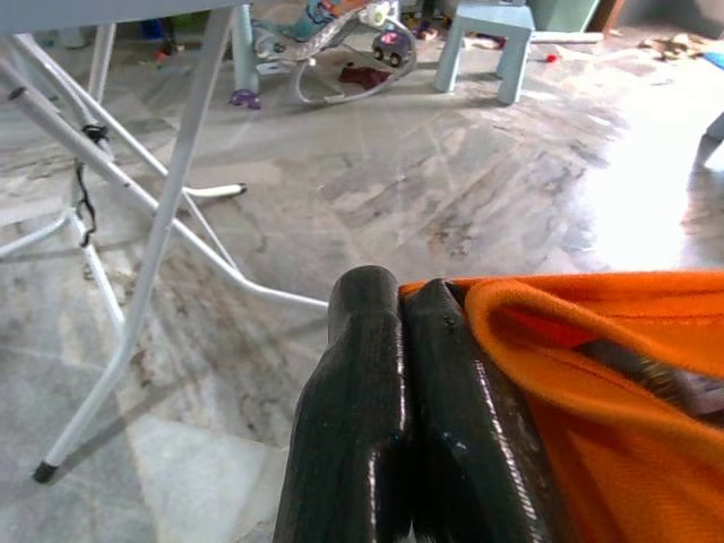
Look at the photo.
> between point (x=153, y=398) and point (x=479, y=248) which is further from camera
point (x=479, y=248)
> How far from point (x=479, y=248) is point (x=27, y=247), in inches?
42.5
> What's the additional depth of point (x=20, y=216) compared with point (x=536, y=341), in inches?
40.6
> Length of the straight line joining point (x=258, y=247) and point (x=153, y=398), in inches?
16.8
